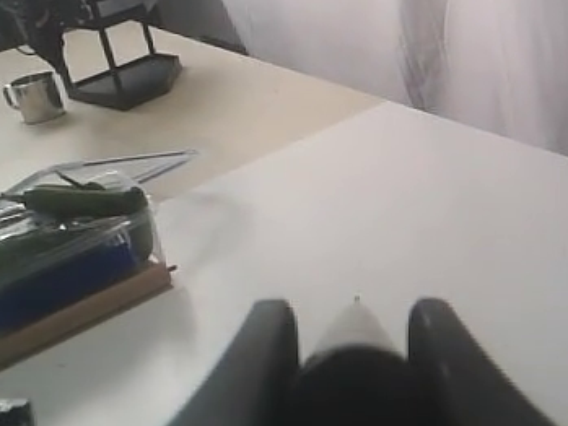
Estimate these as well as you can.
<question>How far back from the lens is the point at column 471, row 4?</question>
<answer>About 1.055 metres</answer>
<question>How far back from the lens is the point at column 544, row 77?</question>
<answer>About 1.001 metres</answer>
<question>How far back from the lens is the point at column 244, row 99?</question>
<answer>About 1.477 metres</answer>
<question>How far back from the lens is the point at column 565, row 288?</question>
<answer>About 0.753 metres</answer>
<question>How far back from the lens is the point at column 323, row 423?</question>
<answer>About 0.100 metres</answer>
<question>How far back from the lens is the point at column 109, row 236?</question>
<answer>About 0.818 metres</answer>
